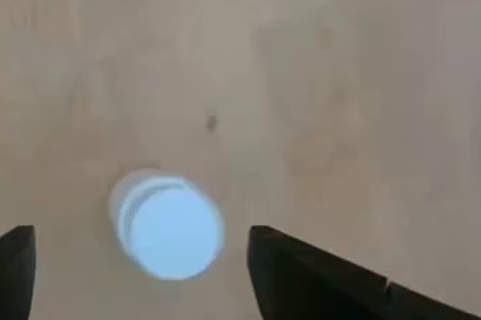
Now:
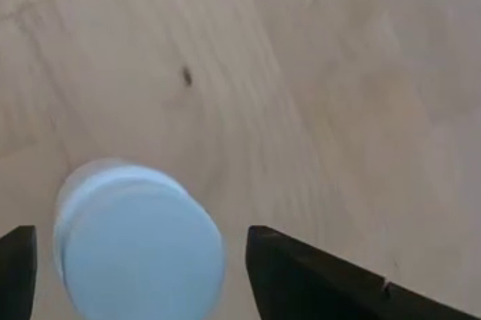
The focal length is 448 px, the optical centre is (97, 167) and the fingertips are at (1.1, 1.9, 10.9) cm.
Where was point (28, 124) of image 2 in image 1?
[100, 137]
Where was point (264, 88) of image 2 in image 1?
[262, 138]
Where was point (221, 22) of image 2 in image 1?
[242, 89]
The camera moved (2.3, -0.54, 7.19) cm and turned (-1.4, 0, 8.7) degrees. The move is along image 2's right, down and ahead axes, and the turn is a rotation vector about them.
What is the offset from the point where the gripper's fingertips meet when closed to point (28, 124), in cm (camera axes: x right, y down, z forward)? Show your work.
Same point in image 1: (100, 137)
Lens distortion: small
Corrected for the turn = (100, 137) rotated by (1.4, 0, -8.7) degrees = (95, 126)
Disparity in x = 95 - 28 = 67 px
Pixels from centre = 95 - 97 = -2 px
Depth = (focal length × move right - pixels from centre × move ahead) / disparity = (448 × 2.3 - (-2) × 7.19) / 67 = (1030.4 - (-14.38)) / 67 = 1044.78 / 67 = 15.6 cm
Right of the camera = (x - centre x) × depth / focal length = (28 - 97) × 15.6 / 448 = -2.4 cm
Down from the camera = (y - centre y) × depth / focal length = (124 - 167) × 15.6 / 448 = -1.5 cm
From the fingertips = (right, down, depth) - fingertips = (-2.4, -1.5, 15.6) - (1.1, 1.9, 10.9) = (-3.5, -3.4, 4.7) cm
Between the fingers? no
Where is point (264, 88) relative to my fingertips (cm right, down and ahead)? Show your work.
Same point in image 1: (262, 138)
Lens distortion: small
Corrected for the turn = (262, 138) rotated by (1.4, 0, -8.7) degrees = (255, 102)
Disparity in y = 102 - 88 = 14 px
Pixels from centre = 102 - 167 = -65 px
Depth = (focal length × move down - pixels from centre × move ahead) / disparity = (448 × (-0.54) - (-65) × 7.19) / 14 = (-241.92 - (-467.35)) / 14 = 225.43 / 14 = 16.1 cm
Right of the camera = (x - centre x) × depth / focal length = (264 - 97) × 16.1 / 448 = 6.0 cm
Down from the camera = (y - centre y) × depth / focal length = (88 - 167) × 16.1 / 448 = -2.8 cm
From the fingertips = (right, down, depth) - fingertips = (6.0, -2.8, 16.1) - (1.1, 1.9, 10.9) = (4.9, -4.7, 5.2) cm
Between the fingers? no
